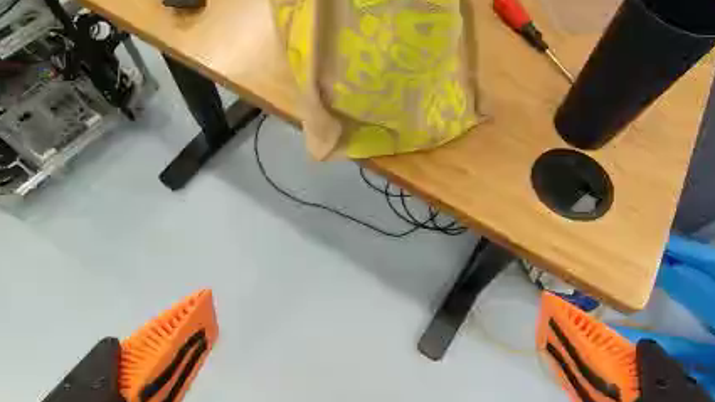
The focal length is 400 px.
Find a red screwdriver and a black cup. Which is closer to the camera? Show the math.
Red screwdriver: pixel (507, 7), depth ≈ 55.6 cm
Black cup: pixel (675, 42), depth ≈ 33.5 cm
Compare the depths: 33.5 < 55.6
Closer: black cup
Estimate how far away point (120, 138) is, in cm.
124.2
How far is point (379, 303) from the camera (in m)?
1.113
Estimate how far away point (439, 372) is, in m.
1.052
